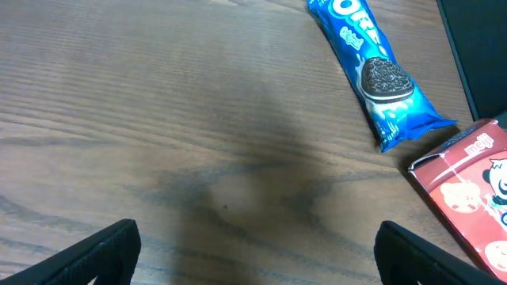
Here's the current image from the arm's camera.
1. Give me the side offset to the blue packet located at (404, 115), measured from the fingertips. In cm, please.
right 11.6 cm
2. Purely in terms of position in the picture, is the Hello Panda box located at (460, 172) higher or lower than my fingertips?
higher
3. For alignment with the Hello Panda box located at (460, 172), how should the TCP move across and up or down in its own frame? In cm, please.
right 14.2 cm / down 2.4 cm
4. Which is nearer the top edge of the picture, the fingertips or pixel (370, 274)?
the fingertips
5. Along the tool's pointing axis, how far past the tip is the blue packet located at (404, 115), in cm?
11.6 cm
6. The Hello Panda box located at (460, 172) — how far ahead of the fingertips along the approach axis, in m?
0.078 m
